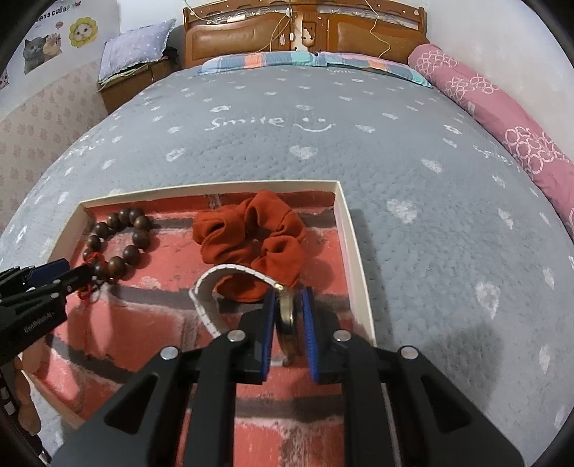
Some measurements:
1. Could you tell me how far apart point (265, 130) and point (202, 204) really are? Tell me briefly.
Looks like 7.9 inches.
2. From the viewpoint of this shot, is point (344, 94) under 10 inches away? Return a boolean.
false
3. distance from camera to point (265, 130)? Tell me briefly.
That's 13.4 inches.
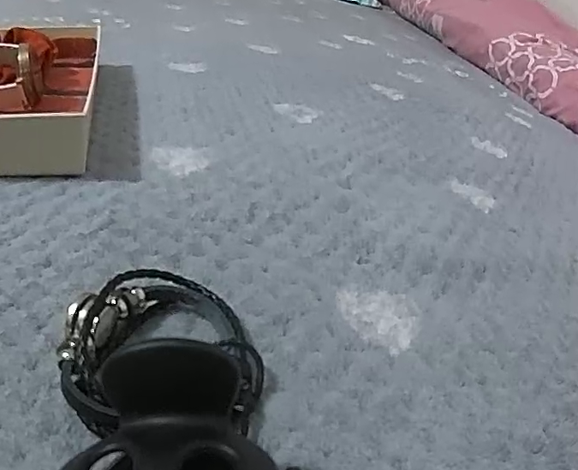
4. Could you tell me how far apart point (552, 82) and point (201, 76) really are? Tell me briefly.
Looks like 23.9 inches.
5. From the viewpoint of this shot, is point (330, 15) under 70 inches away? Return a boolean.
true
6. distance from camera to point (552, 82)? Tell me briefly.
That's 30.0 inches.
